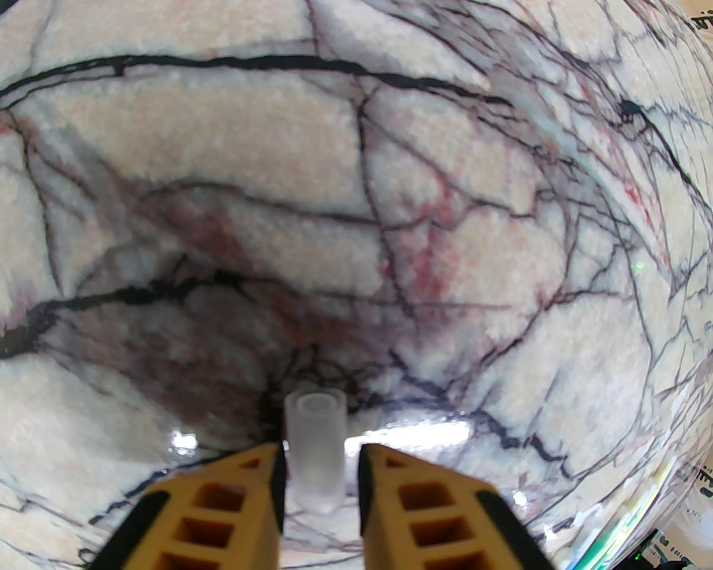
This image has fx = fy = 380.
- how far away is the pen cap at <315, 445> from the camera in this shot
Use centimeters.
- 8.8 centimeters from the camera.
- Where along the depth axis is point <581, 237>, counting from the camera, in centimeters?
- Its depth is about 10.6 centimeters.
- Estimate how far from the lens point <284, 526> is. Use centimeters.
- It's 10.2 centimeters away.
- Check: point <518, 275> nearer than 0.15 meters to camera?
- yes
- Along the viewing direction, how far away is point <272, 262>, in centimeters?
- Maybe 8.8 centimeters.
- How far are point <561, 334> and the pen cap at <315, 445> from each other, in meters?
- Close to 0.092 meters.
